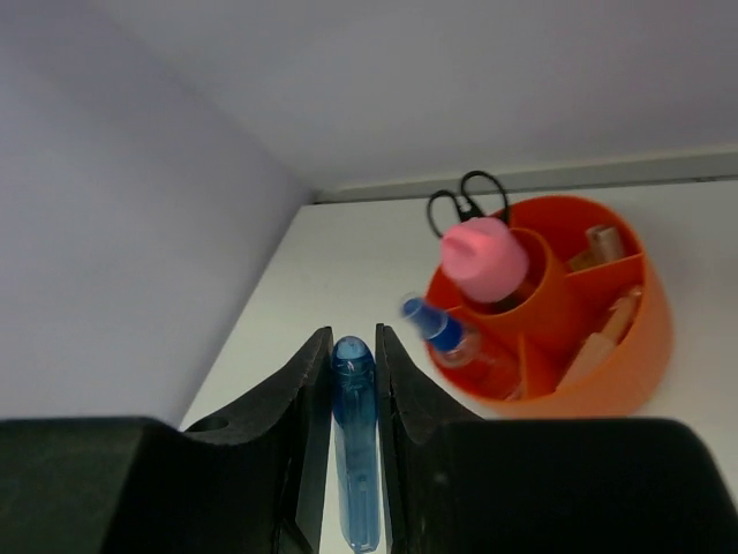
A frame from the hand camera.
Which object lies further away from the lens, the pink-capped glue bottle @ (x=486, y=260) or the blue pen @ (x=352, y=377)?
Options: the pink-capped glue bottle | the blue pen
the pink-capped glue bottle

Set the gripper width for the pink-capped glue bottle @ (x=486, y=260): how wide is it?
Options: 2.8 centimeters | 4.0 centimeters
4.0 centimeters

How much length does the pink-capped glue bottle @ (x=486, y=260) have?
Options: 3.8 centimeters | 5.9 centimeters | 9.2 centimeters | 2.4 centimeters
5.9 centimeters

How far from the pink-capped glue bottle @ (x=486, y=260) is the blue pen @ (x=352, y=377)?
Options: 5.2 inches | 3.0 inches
5.2 inches

